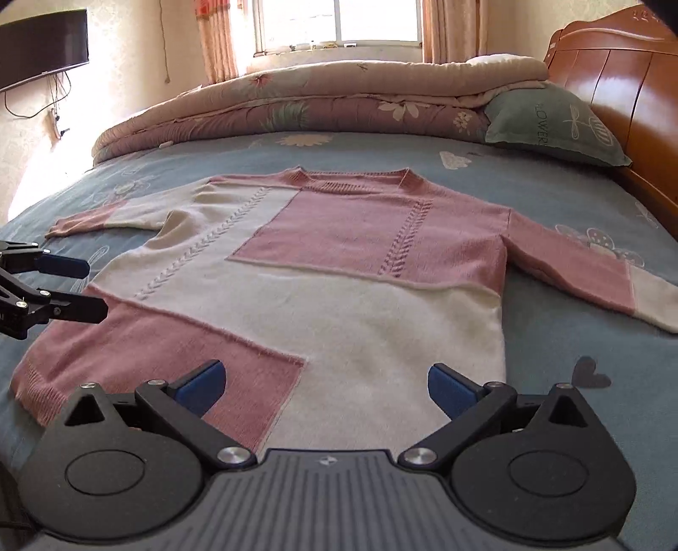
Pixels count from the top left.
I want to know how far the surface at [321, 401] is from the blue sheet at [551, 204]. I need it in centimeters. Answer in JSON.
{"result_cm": 49.9}

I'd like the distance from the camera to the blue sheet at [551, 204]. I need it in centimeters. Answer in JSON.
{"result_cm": 42.6}

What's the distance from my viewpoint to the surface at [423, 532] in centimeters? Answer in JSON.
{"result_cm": 3.7}

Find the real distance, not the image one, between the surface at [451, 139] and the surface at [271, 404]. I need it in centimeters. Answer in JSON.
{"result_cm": 83.2}

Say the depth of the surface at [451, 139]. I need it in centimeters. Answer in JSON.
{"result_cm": 75.2}

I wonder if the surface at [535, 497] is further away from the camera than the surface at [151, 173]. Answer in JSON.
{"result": false}

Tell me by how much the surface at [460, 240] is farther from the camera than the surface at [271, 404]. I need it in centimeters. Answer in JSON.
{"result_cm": 10.4}

